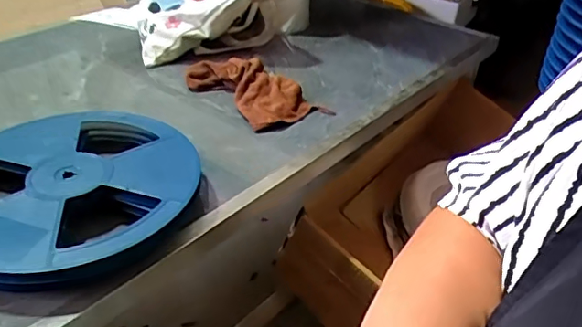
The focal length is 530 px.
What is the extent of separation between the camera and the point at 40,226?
1.935 feet

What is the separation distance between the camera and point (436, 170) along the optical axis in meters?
1.190

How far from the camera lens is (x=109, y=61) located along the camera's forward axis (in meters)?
1.040

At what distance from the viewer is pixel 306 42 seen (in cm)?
113.9

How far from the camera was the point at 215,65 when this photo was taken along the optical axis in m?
0.943

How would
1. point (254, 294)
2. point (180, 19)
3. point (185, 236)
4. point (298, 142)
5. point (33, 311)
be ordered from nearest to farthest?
point (33, 311) < point (185, 236) < point (298, 142) < point (180, 19) < point (254, 294)

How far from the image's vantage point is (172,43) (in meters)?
1.016

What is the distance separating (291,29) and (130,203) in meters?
0.624

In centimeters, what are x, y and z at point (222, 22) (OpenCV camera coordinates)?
(-13.3, -27.6, 102.5)

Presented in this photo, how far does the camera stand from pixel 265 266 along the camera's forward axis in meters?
1.152

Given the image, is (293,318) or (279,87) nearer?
(279,87)

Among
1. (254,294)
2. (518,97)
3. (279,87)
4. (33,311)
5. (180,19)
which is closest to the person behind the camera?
(33,311)

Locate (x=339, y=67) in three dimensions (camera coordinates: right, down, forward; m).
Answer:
(0.093, -0.184, 1.000)

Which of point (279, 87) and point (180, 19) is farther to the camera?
point (180, 19)

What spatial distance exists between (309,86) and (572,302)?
2.470ft

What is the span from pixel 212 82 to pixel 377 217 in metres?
0.492

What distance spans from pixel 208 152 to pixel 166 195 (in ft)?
0.566

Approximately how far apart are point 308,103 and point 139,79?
12.98 inches

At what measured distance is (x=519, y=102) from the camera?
1.762 meters

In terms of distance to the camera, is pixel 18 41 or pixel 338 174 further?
pixel 18 41

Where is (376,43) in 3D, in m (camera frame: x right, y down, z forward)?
(0.188, -0.264, 1.154)

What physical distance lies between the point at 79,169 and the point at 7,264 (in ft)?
0.526

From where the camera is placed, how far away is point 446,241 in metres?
0.320
